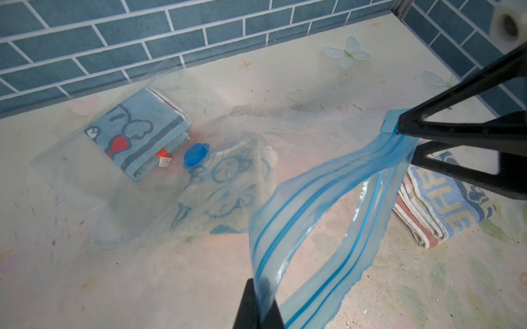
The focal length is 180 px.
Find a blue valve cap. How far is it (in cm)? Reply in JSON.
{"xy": [195, 155], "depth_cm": 31.9}
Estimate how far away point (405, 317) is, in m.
0.264
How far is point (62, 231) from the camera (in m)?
0.278
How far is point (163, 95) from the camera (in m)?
0.373
